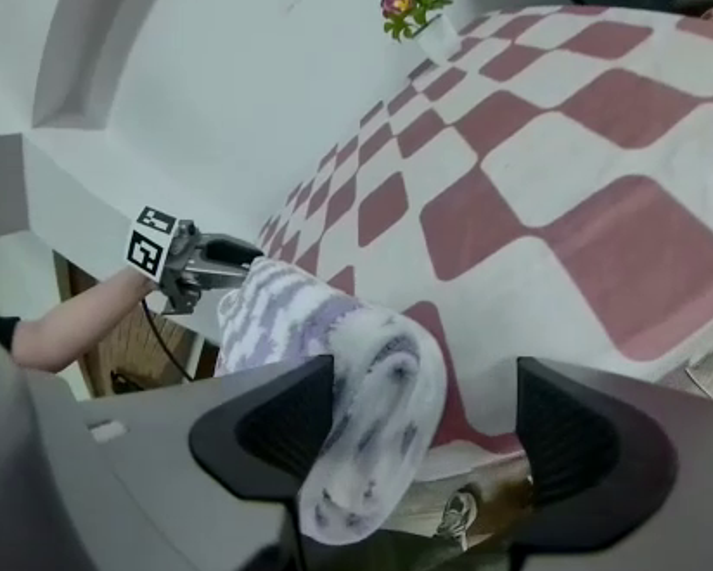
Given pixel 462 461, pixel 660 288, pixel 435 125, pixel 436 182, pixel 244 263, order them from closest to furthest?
pixel 660 288, pixel 462 461, pixel 436 182, pixel 435 125, pixel 244 263

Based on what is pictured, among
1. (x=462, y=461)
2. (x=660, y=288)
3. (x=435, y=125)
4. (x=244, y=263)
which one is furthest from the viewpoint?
(x=244, y=263)

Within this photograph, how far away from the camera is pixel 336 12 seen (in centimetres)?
37.5

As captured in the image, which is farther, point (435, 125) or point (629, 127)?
point (435, 125)

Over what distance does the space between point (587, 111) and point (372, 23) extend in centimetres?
54.0

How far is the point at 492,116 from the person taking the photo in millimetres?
180

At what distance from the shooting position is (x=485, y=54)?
0.23 meters

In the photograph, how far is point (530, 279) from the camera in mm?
114

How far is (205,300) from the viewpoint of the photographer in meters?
0.82

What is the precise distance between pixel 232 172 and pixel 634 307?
830 millimetres

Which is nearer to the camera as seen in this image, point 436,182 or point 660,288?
point 660,288

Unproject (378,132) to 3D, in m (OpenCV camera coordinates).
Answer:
(0.027, -0.253, 0.387)

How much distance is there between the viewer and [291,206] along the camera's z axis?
1.951ft

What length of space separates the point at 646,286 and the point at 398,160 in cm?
27.3

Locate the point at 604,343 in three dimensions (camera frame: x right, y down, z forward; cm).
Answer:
(9.7, 2.9, 7.7)

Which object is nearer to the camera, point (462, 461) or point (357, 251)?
point (462, 461)

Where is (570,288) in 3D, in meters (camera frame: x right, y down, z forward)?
(0.096, 0.005, 0.096)

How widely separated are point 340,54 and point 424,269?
1.856ft

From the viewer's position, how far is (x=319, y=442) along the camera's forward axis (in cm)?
9.6

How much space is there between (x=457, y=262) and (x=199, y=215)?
2.613 ft

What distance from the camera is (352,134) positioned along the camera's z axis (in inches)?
20.02

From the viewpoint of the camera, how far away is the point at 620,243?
3.13 inches

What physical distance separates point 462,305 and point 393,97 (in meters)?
0.47
